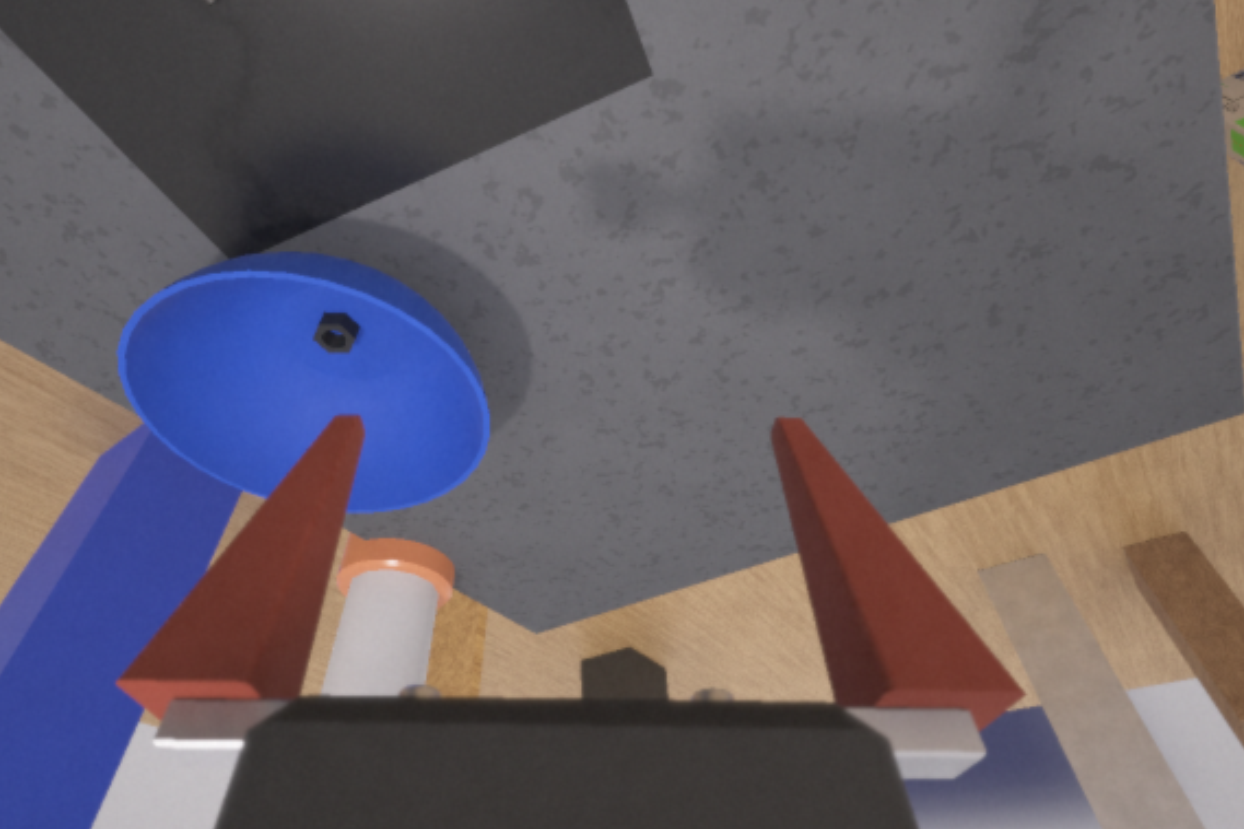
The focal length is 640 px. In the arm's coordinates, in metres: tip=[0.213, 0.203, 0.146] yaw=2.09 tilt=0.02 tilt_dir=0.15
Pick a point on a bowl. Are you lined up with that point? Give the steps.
Bowl: pixel (278, 388)
Where the gripper would land: (571, 101)
Offset right in the image ≈ -0.161 m
Offset up in the image ≈ -0.155 m
Image right, in the arm's axes = (cos(yaw), sin(yaw)) = (cos(2.09), sin(2.09)) = (-0.496, 0.868)
Image up, in the arm's axes = (-sin(yaw), cos(yaw)) = (-0.868, -0.496)
Move = offset right * image right + offset up * image up = -0.161 * (-0.496, 0.868) + (-0.155) * (-0.868, -0.496) = (0.214, -0.063) m
Target = tip + move = (0.213, 0.203) + (0.214, -0.063) = (0.427, 0.140) m
Distance to move = sqrt(0.214^2 + (-0.063)^2) = 0.223 m
Lined up (within 0.02 m)? 0.223 >= 0.02, so no
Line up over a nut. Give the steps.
Nut: pixel (333, 337)
Where the gripper would land: (571, 101)
Offset right in the image ≈ -0.123 m
Offset up in the image ≈ -0.121 m
Image right, in the arm's axes = (cos(yaw), sin(yaw)) = (cos(2.09), sin(2.09)) = (-0.496, 0.868)
Image up, in the arm's axes = (-sin(yaw), cos(yaw)) = (-0.868, -0.496)
Move = offset right * image right + offset up * image up = -0.123 * (-0.496, 0.868) + (-0.121) * (-0.868, -0.496) = (0.166, -0.047) m
Target = tip + move = (0.213, 0.203) + (0.166, -0.047) = (0.379, 0.156) m
Distance to move = sqrt(0.166^2 + (-0.047)^2) = 0.173 m
Lined up before the move (within 0.02 m)? 0.173 >= 0.02, so no
